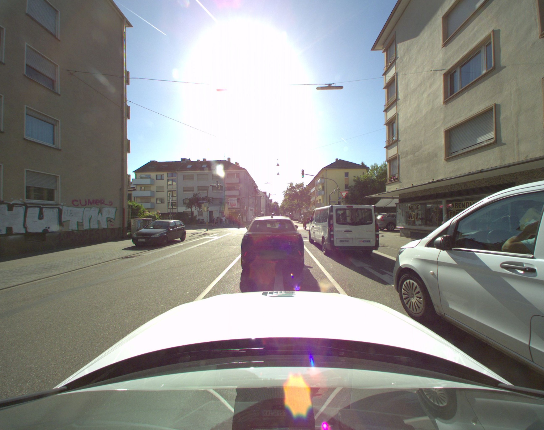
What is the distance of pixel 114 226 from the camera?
13588 millimetres

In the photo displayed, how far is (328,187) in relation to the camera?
4682 centimetres

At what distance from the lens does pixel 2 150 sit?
8099 mm

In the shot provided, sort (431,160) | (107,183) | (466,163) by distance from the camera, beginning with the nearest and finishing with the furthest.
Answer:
(466,163)
(431,160)
(107,183)

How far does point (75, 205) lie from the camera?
1097 cm

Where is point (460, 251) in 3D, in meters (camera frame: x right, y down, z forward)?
(2.09, 0.42, 2.31)

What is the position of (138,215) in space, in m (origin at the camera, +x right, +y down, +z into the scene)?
(-11.87, 0.17, 17.65)

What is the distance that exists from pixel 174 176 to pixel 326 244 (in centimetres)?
5006

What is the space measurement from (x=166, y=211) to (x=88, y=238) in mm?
38839

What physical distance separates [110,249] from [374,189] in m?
39.3

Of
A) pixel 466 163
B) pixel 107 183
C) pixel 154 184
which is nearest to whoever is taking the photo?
pixel 466 163

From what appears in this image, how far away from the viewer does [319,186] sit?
52.6 meters

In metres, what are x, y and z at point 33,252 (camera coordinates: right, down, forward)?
(-10.84, 1.70, 9.11)

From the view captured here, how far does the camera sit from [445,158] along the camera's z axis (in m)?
9.92

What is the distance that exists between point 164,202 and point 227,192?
50.3ft

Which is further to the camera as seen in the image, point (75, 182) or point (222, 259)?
point (75, 182)

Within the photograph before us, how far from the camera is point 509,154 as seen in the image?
7204mm

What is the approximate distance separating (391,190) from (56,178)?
18.3 meters

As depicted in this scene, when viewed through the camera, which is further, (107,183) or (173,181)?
(173,181)

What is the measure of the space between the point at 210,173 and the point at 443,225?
48.8 metres

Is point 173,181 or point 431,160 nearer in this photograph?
point 431,160

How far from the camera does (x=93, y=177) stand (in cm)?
1207

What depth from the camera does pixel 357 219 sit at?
806 centimetres
